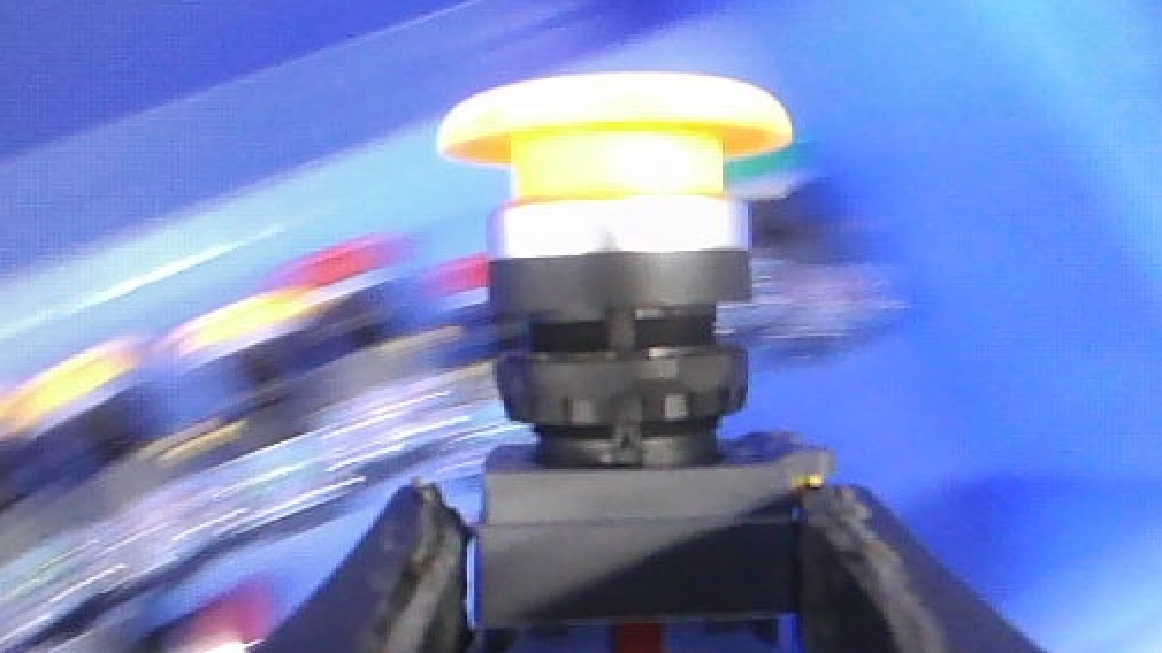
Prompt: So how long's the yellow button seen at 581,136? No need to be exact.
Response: 4 centimeters

